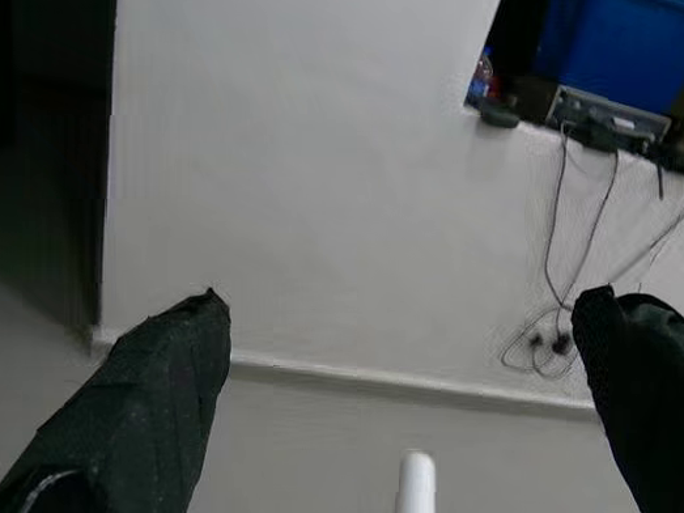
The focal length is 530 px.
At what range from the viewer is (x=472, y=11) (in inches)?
40.03

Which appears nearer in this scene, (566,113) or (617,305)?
(617,305)

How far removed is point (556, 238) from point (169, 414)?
1.294 m

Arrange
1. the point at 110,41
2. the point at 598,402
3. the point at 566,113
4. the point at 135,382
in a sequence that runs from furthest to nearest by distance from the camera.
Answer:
the point at 566,113
the point at 110,41
the point at 598,402
the point at 135,382

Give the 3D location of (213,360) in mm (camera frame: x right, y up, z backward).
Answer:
(-23, -18, -94)

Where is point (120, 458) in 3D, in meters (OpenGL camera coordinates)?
(-0.026, -0.024, -0.063)

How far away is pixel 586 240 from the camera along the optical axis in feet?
4.127

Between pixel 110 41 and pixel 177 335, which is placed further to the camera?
pixel 110 41

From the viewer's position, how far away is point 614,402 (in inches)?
3.50

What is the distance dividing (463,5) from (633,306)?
1.063 m

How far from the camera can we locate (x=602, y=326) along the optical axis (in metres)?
0.091

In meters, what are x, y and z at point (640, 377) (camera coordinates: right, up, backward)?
(0.046, -0.019, -0.081)

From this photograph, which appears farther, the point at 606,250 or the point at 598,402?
the point at 606,250

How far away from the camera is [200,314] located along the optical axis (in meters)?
0.092

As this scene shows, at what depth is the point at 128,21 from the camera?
993 mm

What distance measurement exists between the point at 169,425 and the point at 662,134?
1.701m

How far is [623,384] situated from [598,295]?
17 mm

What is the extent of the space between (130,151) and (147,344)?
3.675 feet

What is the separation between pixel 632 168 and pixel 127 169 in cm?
110.7

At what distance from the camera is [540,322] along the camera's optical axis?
1361 millimetres

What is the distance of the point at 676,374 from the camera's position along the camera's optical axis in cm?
7.2

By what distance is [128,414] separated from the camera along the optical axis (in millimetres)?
66

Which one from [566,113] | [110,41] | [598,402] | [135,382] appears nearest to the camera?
[135,382]
